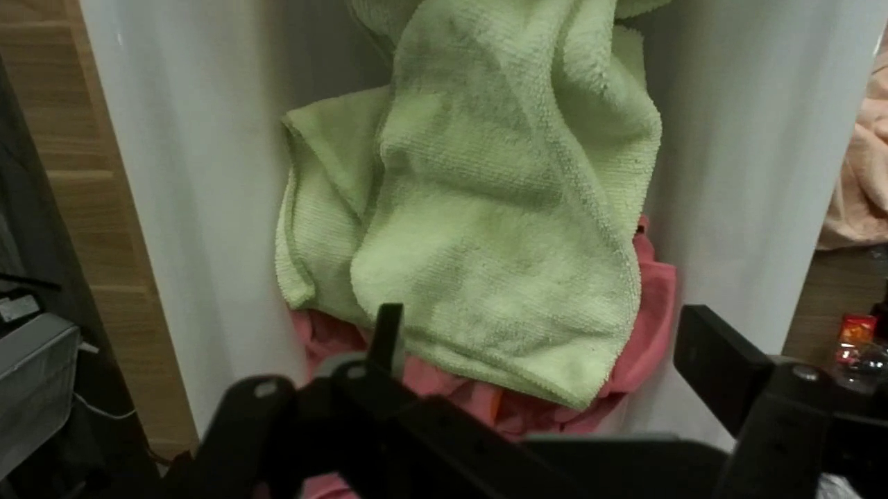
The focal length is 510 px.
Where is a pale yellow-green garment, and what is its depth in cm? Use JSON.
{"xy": [499, 174], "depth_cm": 24.4}
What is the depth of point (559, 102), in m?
0.207
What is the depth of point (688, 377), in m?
0.152
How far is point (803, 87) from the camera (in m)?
0.175
